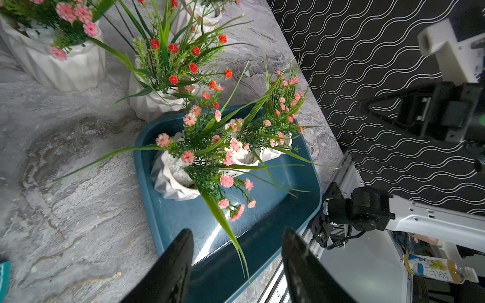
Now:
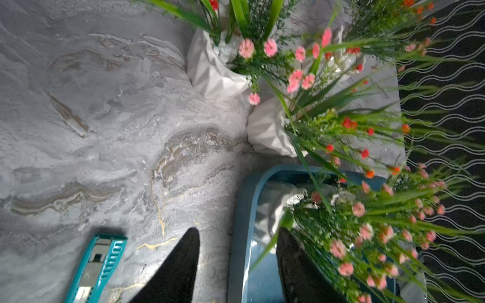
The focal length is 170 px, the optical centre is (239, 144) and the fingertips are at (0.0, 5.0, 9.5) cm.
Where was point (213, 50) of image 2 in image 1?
[18, 30]
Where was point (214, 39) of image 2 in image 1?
[23, 22]
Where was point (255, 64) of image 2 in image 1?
[70, 31]
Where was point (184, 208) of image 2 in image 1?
[82, 204]
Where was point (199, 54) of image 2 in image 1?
[9, 40]
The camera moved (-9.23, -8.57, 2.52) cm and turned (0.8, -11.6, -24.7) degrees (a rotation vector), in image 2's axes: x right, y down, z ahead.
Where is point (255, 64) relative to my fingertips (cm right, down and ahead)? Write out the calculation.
In image 1: (70, 31)
Lens distortion: small
Corrected for the turn = (70, 31) rotated by (-0.8, 11.6, 24.7) degrees = (178, 3)
Disparity in x = 178 - 255 = -77 px
Pixels from centre = 178 - 239 = -61 px
Depth = (focal length * move right - pixels from centre * move ahead) / disparity = (170 * (-9.23) - (-61) * 2.52) / (-77) = (-1569.1 - (-153.72)) / (-77) = -1415.38 / (-77) = 18.4 cm
Right of the camera: about 1.7 cm
Down from the camera: about -8.2 cm
From the fingertips = (right, down, depth) - fingertips = (1.7, -8.2, 18.4) - (0.0, 5.0, 9.5) = (1.7, -13.2, 8.9) cm
Is that point where the fingertips would close? no
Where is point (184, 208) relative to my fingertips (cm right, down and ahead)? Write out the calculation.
In image 1: (82, 204)
Lens distortion: small
Corrected for the turn = (82, 204) rotated by (-0.8, 11.6, 24.7) degrees = (127, 143)
Disparity in y = 143 - 208 = -65 px
Pixels from centre = 143 - 144 = -1 px
Depth = (focal length * move down - pixels from centre * move ahead) / disparity = (170 * (-8.57) - (-1) * 2.52) / (-65) = (-1456.9 - (-2.52)) / (-65) = -1454.38 / (-65) = 22.4 cm
Right of the camera: about -7.3 cm
Down from the camera: about 7.9 cm
From the fingertips = (right, down, depth) - fingertips = (-7.3, 7.9, 22.4) - (0.0, 5.0, 9.5) = (-7.3, 2.9, 12.9) cm
Is that point where the fingertips would close? no
